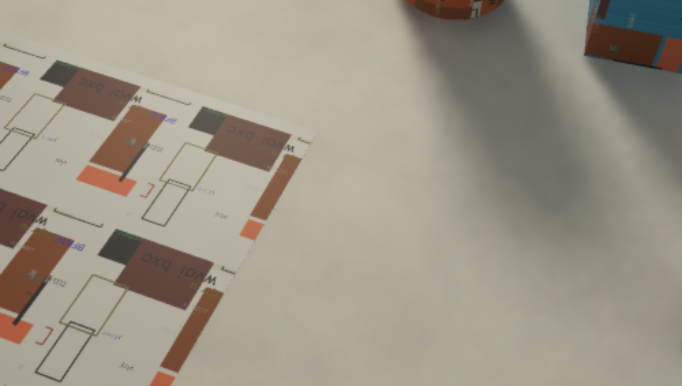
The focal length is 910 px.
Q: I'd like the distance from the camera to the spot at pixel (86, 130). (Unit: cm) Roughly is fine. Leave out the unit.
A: 48
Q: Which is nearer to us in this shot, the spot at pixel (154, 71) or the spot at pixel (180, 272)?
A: spot at pixel (180, 272)
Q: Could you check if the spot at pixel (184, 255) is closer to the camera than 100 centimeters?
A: Yes.
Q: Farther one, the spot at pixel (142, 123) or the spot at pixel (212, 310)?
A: spot at pixel (142, 123)
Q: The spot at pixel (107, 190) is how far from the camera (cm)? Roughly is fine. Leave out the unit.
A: 46
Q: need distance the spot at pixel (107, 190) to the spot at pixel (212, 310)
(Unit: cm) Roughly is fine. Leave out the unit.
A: 9
